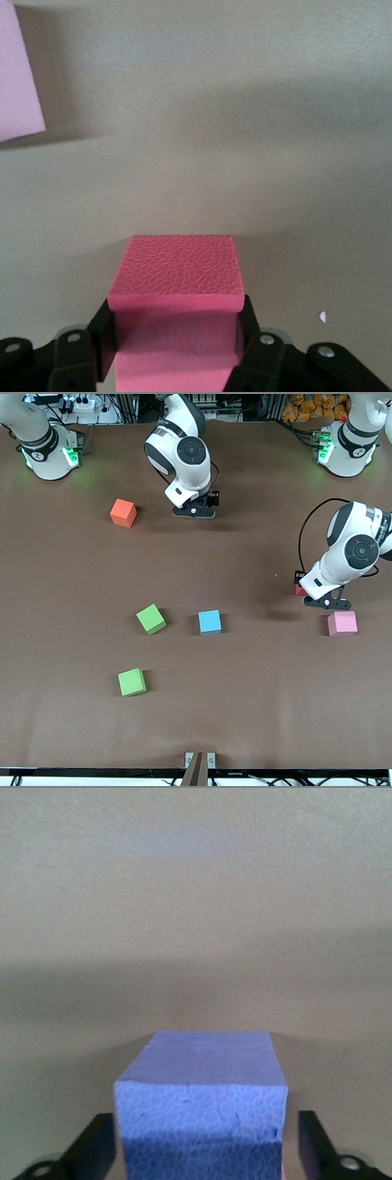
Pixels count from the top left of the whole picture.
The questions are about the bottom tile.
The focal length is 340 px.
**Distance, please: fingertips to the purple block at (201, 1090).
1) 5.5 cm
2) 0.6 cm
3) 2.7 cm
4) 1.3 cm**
1

